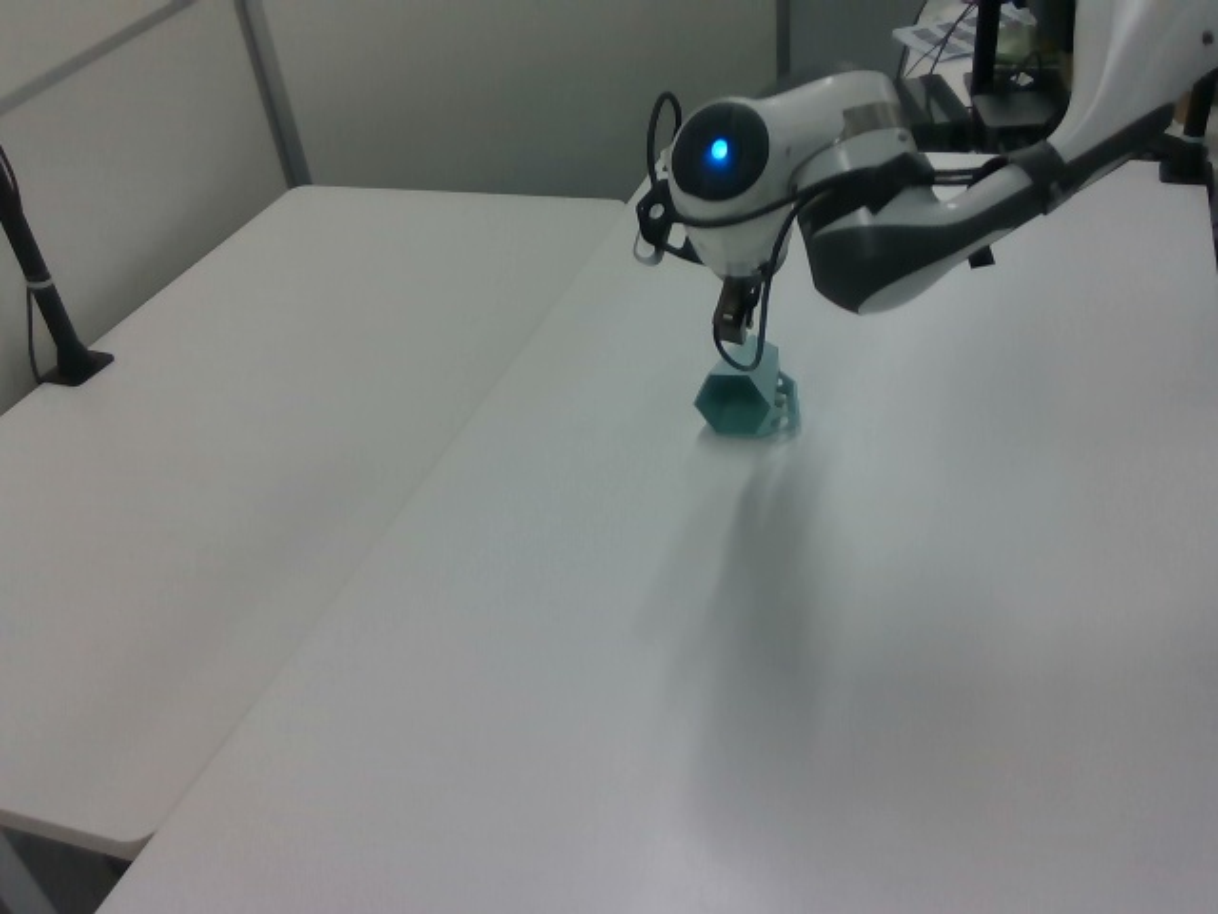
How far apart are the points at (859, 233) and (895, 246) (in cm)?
2.7
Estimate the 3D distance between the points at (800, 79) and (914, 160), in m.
0.103
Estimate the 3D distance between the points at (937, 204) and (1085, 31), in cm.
14.5
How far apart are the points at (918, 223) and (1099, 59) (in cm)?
15.4
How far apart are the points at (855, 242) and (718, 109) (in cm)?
13.3
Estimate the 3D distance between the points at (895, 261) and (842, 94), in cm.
12.7
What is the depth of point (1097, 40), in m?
0.769
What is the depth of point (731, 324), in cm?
104.1
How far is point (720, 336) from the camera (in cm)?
109.0
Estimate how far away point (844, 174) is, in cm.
81.7
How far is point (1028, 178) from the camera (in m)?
0.790
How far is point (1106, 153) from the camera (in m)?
0.776
